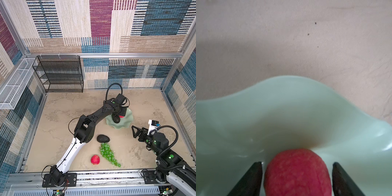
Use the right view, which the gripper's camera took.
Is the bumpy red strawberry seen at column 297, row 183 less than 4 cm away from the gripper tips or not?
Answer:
yep
